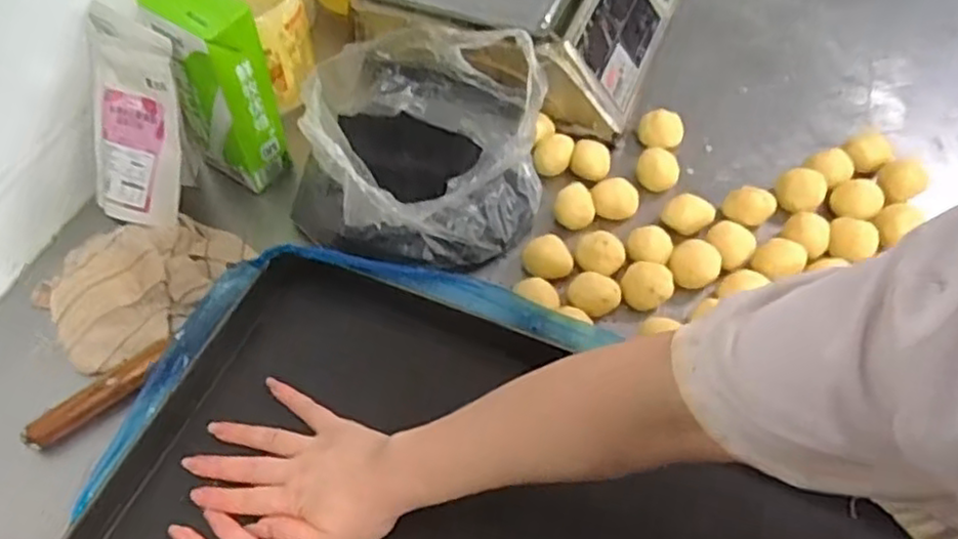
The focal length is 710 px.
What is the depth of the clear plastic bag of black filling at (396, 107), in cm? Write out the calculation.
Edge pixels: (296, 190), (542, 189)
Real span ≈ 23.5 cm
Apparent span = √((542 - 296)² + (190 - 189)²) = 246 px
Depth = focal length × real span / apparent span = 710 × 23.5 / 246 = 67.8 cm
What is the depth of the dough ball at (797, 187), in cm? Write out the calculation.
Edge pixels: (773, 189), (828, 189)
Real span ≈ 5.3 cm
Apparent span = 828 - 773 = 55 px
Depth = focal length × real span / apparent span = 710 × 5.3 / 55 = 68.4 cm
